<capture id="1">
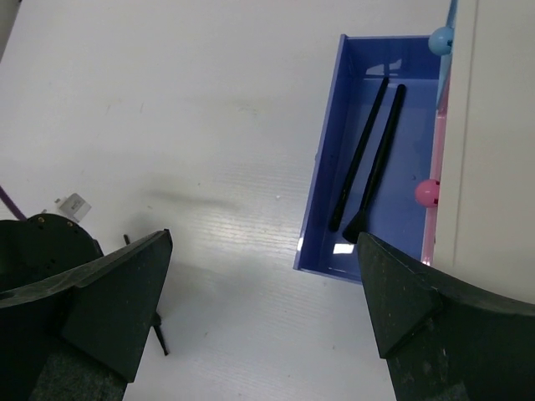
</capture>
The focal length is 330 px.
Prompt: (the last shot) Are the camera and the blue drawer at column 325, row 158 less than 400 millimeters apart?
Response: Yes

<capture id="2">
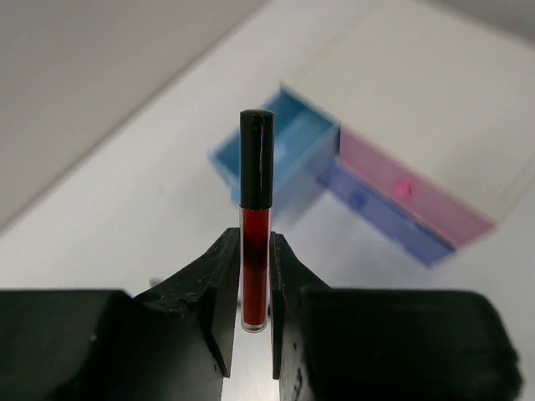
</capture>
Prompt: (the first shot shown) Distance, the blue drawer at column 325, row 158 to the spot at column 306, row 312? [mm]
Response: ~160 millimeters

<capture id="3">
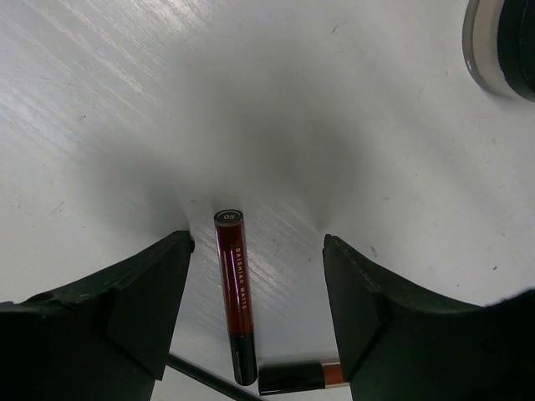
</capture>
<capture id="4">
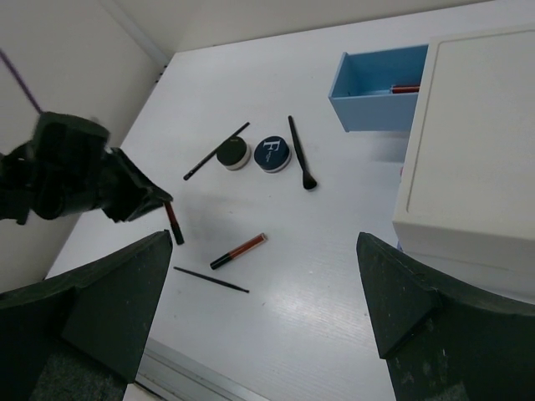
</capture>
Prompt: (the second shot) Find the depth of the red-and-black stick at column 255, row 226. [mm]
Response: ~137 millimeters

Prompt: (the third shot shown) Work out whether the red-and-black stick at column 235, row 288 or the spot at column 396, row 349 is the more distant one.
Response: The red-and-black stick at column 235, row 288

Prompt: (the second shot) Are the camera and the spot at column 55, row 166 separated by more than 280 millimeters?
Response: Yes

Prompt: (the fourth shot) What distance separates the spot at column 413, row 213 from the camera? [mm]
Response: ~281 millimeters

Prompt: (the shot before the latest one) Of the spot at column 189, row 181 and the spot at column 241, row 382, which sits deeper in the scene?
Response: The spot at column 241, row 382

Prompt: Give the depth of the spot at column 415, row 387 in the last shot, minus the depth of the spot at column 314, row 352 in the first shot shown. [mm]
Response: -242 millimeters

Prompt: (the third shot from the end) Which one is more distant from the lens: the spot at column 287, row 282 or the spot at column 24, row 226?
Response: The spot at column 24, row 226

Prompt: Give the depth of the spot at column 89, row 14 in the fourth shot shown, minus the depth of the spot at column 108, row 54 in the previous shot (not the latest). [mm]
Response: 688 millimeters

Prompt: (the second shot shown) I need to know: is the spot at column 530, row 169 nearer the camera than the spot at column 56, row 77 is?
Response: Yes

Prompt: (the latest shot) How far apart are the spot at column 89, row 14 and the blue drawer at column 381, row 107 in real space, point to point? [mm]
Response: ~800 millimeters

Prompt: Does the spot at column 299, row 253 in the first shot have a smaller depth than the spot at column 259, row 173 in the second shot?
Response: No

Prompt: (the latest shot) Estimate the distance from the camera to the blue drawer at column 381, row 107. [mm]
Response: ~383 millimeters

